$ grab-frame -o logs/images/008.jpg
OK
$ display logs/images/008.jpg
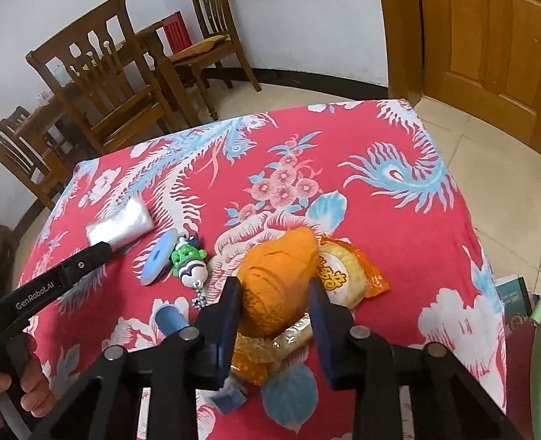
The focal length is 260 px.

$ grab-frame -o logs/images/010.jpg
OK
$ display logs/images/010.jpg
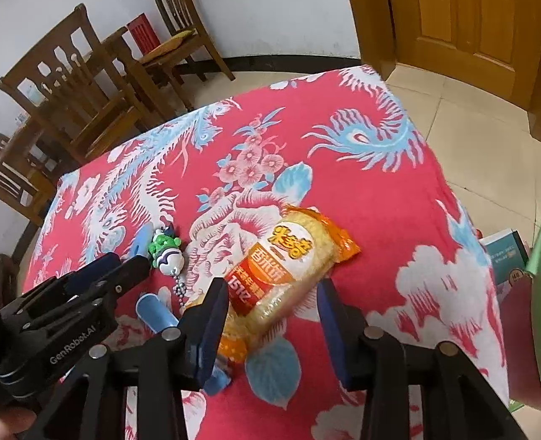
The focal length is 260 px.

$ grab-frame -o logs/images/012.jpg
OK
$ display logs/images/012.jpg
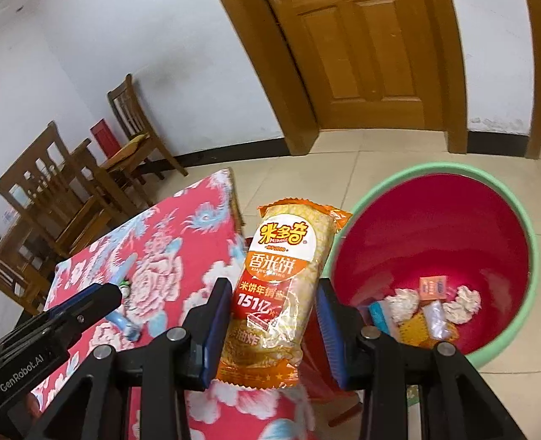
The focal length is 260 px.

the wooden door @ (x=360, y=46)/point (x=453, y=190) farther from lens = The wooden door @ (x=360, y=46)
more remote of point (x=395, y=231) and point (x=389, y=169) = Point (x=389, y=169)
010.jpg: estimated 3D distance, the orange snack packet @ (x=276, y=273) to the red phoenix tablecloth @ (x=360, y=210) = 3 in
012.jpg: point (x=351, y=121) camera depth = 55 in
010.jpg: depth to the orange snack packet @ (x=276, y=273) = 5 in
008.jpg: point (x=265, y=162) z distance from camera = 9 in
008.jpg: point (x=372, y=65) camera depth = 40 in
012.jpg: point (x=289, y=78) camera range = 50 in
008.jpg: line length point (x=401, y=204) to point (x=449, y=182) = 2 in
